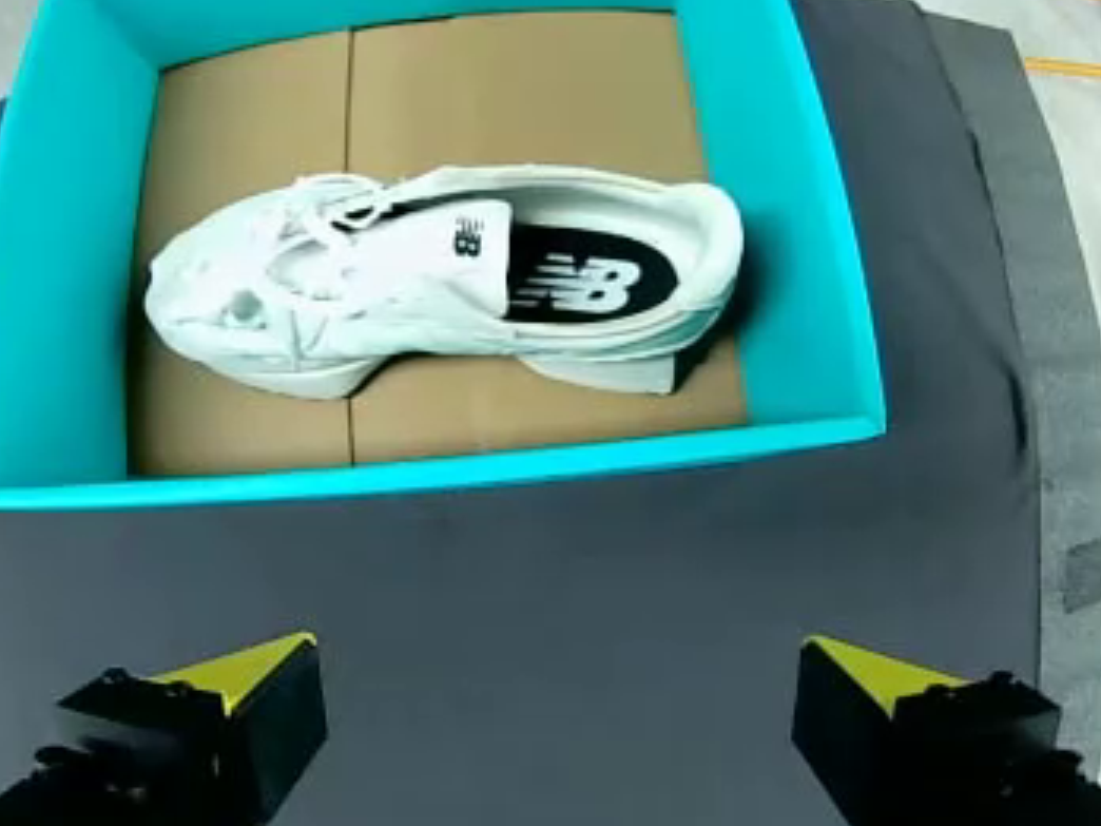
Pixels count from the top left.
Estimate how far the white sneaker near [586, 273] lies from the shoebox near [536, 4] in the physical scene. approx 20.4 centimetres
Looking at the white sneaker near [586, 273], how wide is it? Just about 7.6 centimetres.
